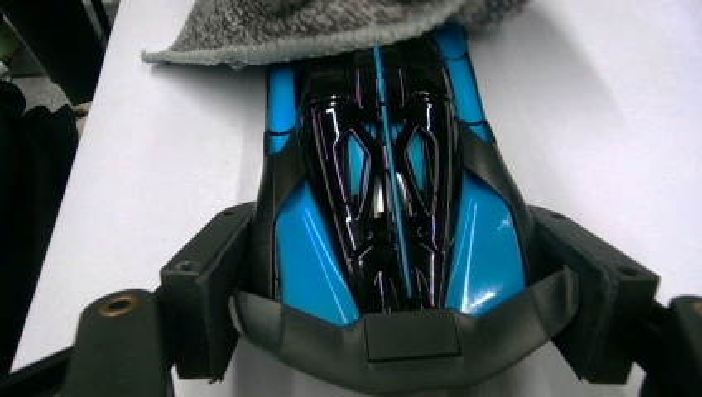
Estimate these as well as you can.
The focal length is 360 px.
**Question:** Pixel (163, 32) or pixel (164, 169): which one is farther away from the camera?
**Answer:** pixel (163, 32)

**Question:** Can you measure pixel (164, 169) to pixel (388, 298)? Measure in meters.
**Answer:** about 0.093 metres

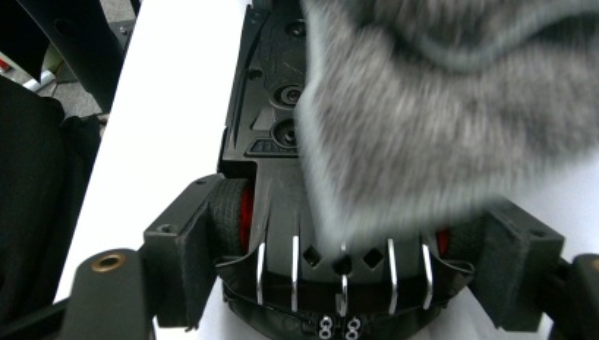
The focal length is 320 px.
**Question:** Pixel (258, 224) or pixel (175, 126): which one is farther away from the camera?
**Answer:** pixel (175, 126)

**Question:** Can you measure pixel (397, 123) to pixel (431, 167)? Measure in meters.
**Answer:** about 0.014 metres

